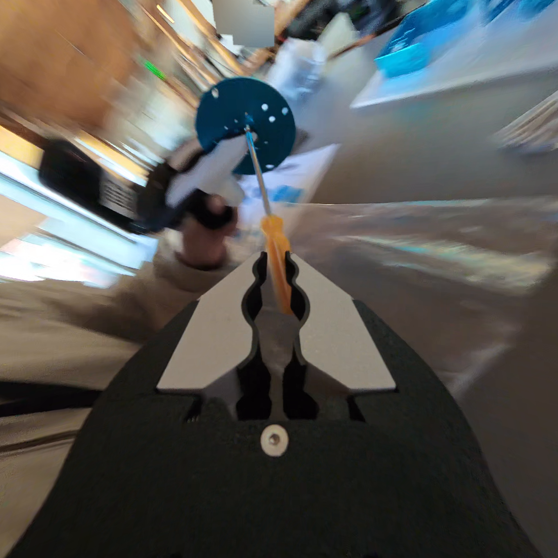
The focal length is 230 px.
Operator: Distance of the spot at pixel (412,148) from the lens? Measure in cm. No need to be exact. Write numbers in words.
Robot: twenty-one centimetres
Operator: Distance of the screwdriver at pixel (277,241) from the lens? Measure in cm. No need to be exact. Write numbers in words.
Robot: fifteen centimetres
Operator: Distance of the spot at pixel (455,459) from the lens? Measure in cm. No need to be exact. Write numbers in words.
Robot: five centimetres
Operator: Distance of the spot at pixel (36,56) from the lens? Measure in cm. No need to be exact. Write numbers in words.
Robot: three hundred seventy-nine centimetres
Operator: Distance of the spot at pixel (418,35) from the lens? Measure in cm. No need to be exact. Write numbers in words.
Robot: twenty-eight centimetres
